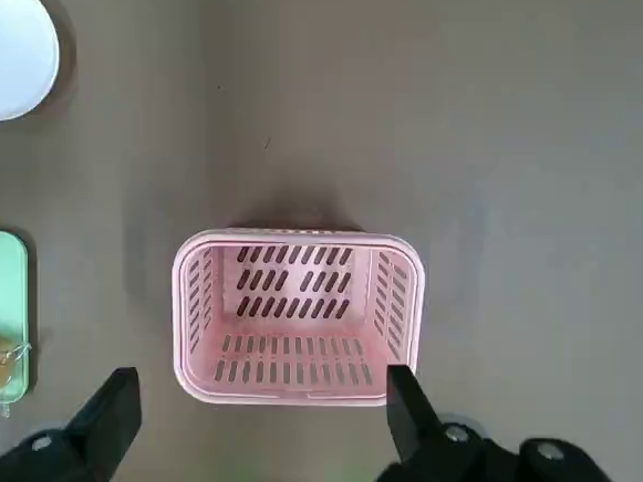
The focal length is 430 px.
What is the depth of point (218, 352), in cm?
56.9
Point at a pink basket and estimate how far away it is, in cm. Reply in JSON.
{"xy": [290, 316], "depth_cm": 63.2}
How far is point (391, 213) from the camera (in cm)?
60.7
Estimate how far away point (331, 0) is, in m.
0.56
